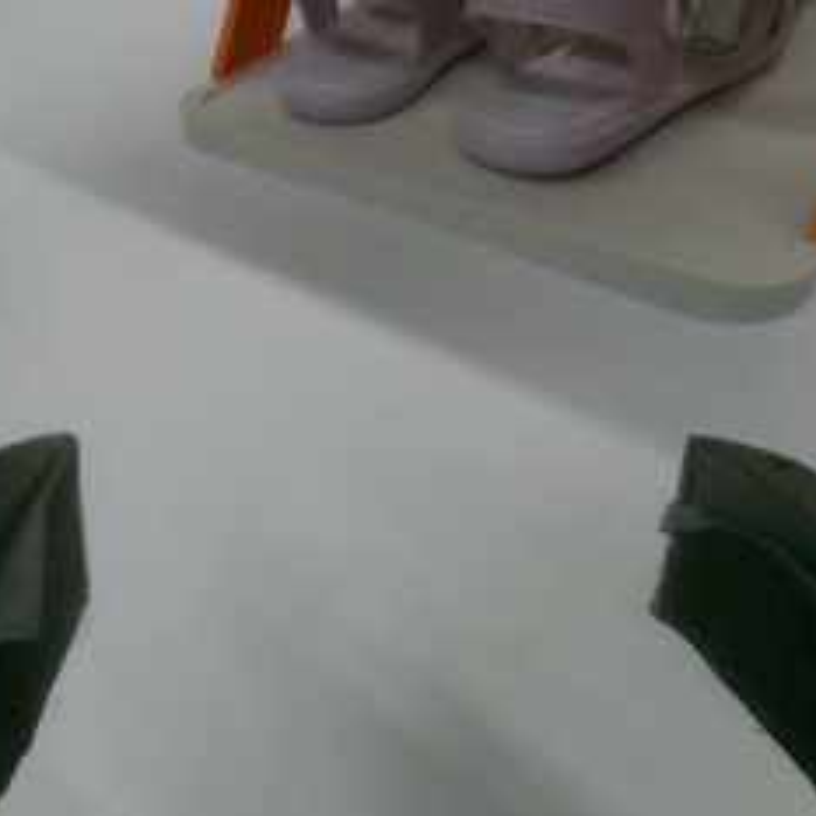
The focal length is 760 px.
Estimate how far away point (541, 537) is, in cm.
16.4
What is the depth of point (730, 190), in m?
0.233
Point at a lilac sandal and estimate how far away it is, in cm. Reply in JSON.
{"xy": [383, 43], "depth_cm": 30.0}
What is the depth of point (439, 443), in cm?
18.6
